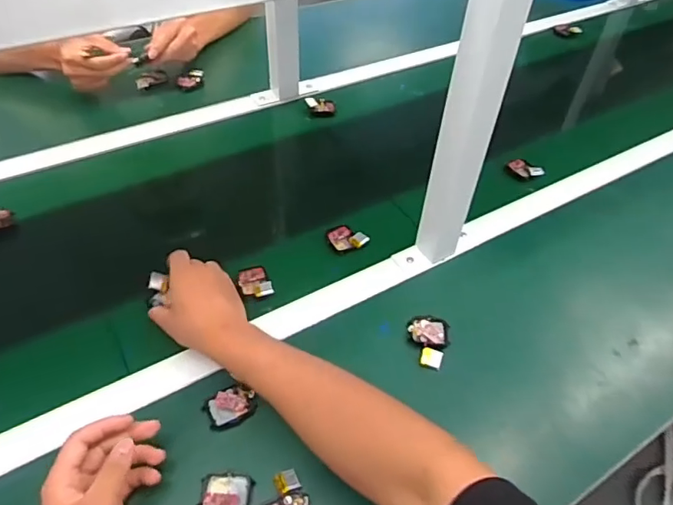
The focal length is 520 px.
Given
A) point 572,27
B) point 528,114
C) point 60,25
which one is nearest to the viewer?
point 60,25

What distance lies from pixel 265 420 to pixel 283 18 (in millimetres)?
597

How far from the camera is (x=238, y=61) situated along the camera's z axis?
1.098m

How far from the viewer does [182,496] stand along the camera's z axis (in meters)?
0.479

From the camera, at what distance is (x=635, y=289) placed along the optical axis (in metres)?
0.674

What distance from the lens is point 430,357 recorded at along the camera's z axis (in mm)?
567

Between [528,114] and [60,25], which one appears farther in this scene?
[528,114]

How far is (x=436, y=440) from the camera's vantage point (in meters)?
0.390

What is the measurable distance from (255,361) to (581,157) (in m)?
0.775

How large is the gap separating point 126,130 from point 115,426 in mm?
558

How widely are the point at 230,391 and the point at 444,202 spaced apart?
0.318m

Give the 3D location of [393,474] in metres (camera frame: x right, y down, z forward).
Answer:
(0.044, 0.168, 0.396)

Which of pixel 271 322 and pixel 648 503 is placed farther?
pixel 648 503

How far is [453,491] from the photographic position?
0.370m

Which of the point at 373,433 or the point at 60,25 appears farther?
the point at 373,433

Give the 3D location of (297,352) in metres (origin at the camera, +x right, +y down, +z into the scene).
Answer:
(-0.037, 0.095, 0.497)

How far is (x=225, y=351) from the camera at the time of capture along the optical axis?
50.6 cm

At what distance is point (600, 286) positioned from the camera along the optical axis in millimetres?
710

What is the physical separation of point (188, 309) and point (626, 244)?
1.934ft

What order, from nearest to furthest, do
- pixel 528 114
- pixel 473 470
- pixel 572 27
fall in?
pixel 473 470 < pixel 572 27 < pixel 528 114

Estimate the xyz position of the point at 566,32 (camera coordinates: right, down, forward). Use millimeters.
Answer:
(495, -472, 1078)

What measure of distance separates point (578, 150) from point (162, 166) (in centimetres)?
97.3

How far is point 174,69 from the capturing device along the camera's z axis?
948 mm
